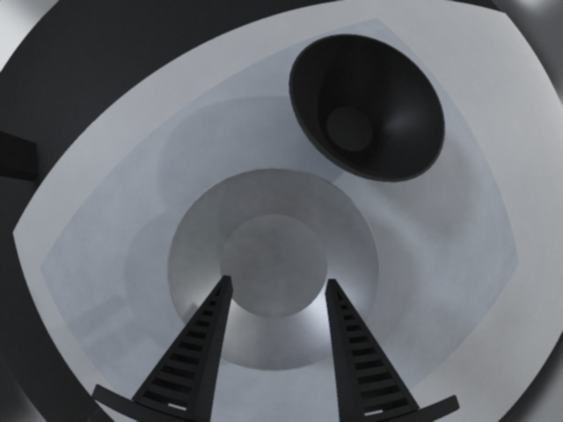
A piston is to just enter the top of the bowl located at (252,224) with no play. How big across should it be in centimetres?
13.0 centimetres
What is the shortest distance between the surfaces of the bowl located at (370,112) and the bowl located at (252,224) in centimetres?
1.0 centimetres
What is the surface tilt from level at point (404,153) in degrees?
58°
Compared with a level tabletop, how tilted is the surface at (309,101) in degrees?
56°
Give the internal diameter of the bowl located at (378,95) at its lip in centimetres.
10.1 centimetres
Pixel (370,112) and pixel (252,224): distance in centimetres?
12.9 centimetres
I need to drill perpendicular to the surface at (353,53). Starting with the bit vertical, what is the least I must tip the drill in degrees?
66°
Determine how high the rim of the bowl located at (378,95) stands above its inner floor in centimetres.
5.2 centimetres
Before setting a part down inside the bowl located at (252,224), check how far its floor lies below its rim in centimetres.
3.3 centimetres
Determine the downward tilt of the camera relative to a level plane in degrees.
88°
